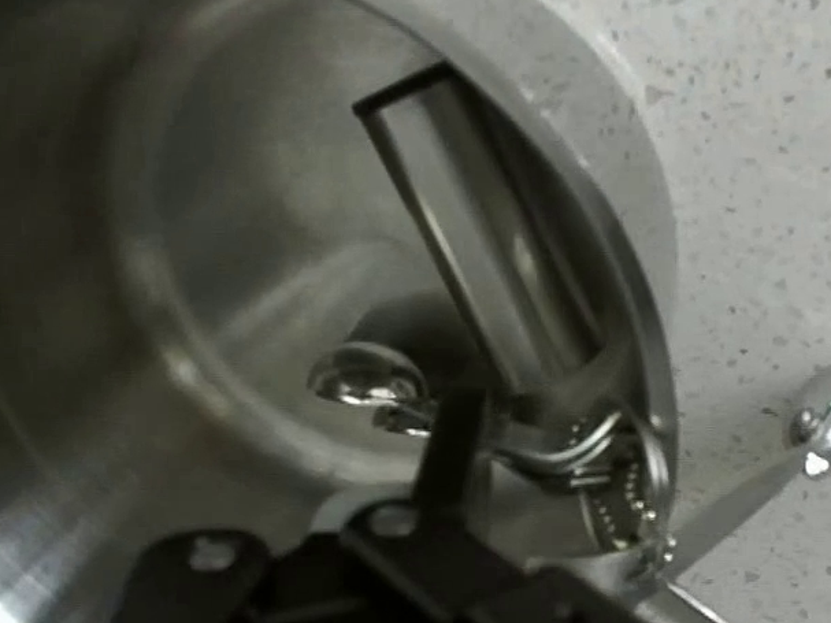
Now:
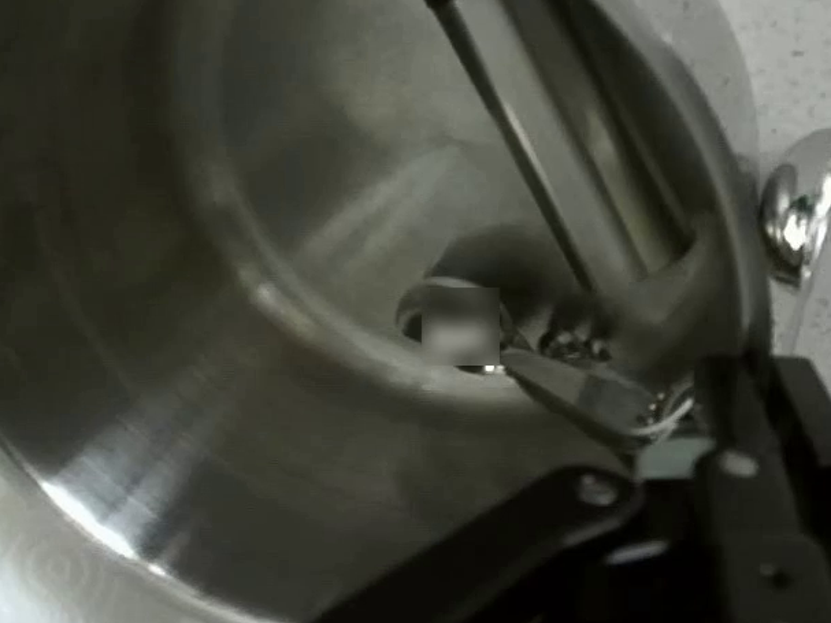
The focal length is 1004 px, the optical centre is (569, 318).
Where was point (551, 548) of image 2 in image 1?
on the gripper
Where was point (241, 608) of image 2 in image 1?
out of view
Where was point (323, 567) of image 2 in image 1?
out of view
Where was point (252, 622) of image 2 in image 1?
out of view
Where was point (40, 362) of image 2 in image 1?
out of view
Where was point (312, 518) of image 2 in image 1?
hidden
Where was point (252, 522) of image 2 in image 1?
hidden
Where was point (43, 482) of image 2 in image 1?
out of view
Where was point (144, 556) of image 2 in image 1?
out of view
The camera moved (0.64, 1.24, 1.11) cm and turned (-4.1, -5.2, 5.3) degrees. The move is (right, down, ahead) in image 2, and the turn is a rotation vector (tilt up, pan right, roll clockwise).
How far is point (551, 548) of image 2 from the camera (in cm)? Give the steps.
Match in image 1: it moves with the camera, so can't triangulate
Depth by eye ~ 10.9 cm
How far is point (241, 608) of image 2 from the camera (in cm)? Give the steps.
Match in image 1: out of view, so can't triangulate
Depth by eye ~ 22.8 cm
